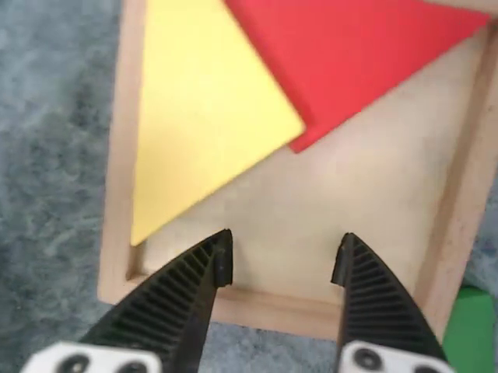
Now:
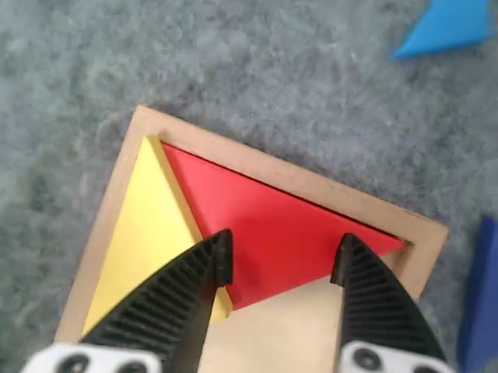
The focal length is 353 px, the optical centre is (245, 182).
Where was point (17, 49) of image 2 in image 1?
out of view
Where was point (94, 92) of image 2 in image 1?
out of view
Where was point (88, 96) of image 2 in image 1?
out of view
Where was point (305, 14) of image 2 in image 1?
out of view
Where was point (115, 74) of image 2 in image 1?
out of view
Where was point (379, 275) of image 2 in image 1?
on the gripper
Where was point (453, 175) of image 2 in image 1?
out of view
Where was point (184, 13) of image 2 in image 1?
out of view
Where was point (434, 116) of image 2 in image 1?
out of view
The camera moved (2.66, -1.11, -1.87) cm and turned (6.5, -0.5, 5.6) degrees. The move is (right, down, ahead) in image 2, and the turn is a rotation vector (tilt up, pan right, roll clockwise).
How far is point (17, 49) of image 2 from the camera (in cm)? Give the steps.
Same point in image 1: out of view, so can't triangulate
Estimated depth ~ 13.8 cm
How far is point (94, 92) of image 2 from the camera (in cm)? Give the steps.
Same point in image 1: out of view, so can't triangulate
Estimated depth ~ 14.0 cm
